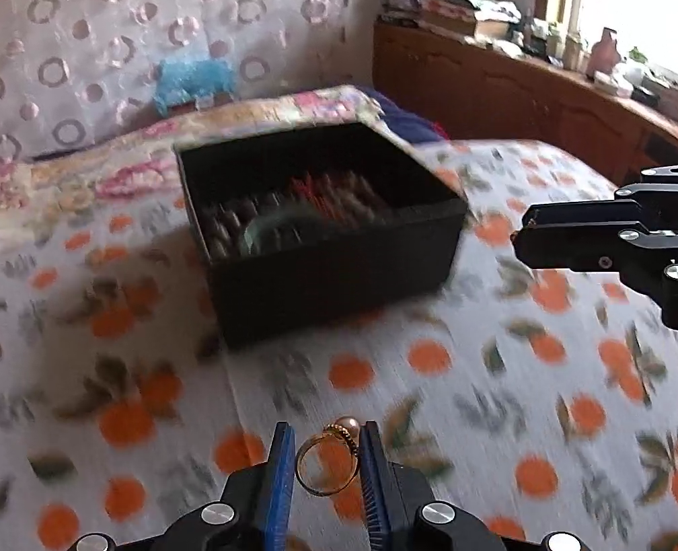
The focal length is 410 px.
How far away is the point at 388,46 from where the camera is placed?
6.447ft

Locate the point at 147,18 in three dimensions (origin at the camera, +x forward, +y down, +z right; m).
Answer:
(1.482, -1.215, -0.845)

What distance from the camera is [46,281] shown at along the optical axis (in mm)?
227

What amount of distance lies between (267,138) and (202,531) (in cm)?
23.9

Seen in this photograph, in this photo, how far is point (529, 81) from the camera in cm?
131.3

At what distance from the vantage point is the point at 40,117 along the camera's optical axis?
4.788 ft

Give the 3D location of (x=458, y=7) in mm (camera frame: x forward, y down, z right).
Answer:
(1447, -1160, 506)

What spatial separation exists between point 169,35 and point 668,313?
209.1 cm

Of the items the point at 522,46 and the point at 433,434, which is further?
the point at 522,46

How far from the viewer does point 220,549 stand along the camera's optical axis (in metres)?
0.066

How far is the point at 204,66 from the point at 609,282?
1.973m

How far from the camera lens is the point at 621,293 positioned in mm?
243

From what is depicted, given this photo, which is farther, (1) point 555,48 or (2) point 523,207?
(1) point 555,48

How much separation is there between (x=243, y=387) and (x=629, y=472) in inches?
7.52

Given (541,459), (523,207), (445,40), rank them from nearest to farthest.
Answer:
(541,459)
(523,207)
(445,40)

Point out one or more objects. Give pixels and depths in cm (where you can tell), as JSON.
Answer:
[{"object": "black open jewelry box", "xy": [322, 231]}, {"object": "pink pearl", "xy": [329, 461], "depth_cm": 15.2}, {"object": "bedspread", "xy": [127, 480], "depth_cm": 13.8}]

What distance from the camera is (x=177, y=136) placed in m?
1.153

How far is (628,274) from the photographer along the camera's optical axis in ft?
0.421
